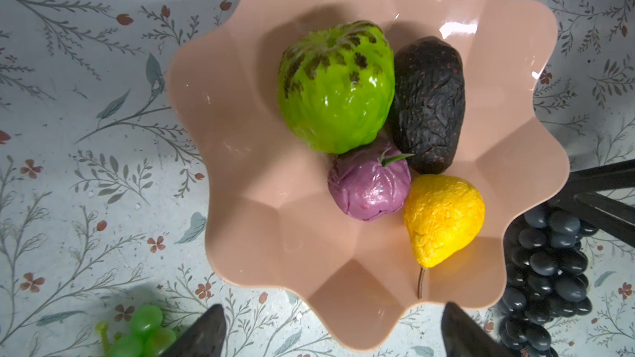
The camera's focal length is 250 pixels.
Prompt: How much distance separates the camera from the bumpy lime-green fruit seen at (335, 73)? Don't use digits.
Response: five inches

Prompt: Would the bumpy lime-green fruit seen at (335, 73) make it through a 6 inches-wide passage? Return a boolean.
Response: true

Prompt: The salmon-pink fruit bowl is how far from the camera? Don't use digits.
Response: seven inches

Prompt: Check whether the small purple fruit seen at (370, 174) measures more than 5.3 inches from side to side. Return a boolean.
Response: false

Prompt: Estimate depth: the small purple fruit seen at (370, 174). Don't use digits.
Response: six inches

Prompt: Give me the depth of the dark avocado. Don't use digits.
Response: six inches

